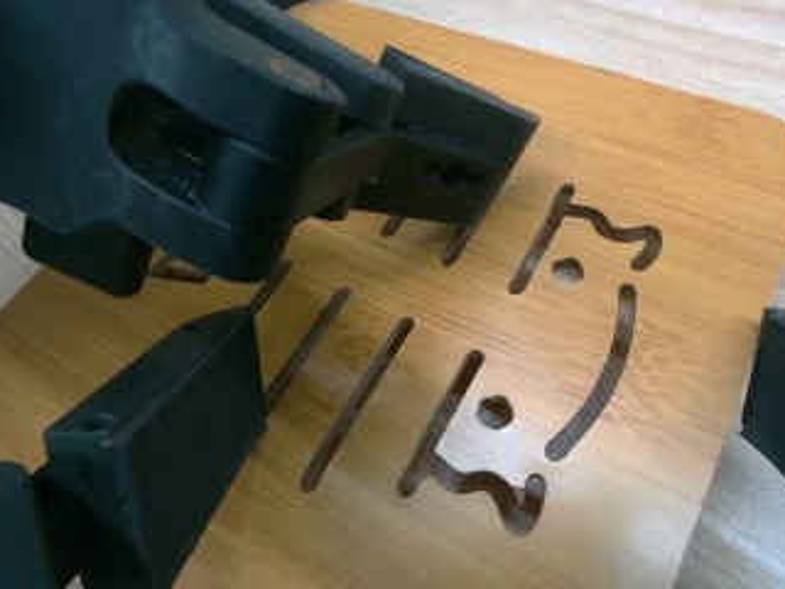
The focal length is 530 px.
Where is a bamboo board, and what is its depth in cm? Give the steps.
Location: (678, 163)
Endpoints: (276, 297), (740, 393)
Apparent span = √((740 − 276)² + (393 − 297)²) = 474 px
Physical span ≈ 8.2 cm
Distance from the camera = focal length × physical span / apparent span = 530 × 8.2 / 474 = 9.2 cm
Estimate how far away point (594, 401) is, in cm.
8.5
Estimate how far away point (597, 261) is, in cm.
9.6
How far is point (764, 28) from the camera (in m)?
0.16
